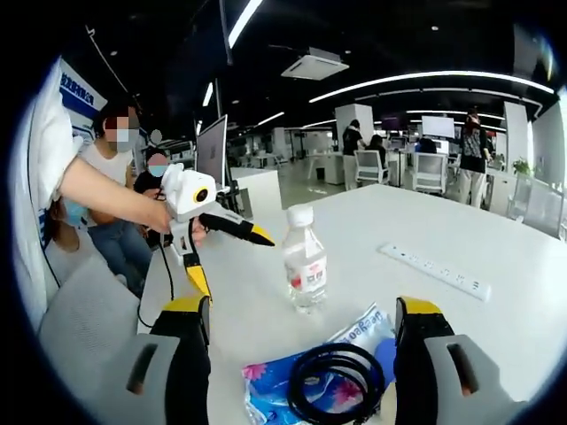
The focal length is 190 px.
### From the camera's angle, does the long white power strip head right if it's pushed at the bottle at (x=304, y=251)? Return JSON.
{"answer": "no"}

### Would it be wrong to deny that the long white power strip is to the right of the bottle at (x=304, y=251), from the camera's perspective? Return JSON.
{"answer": "yes"}

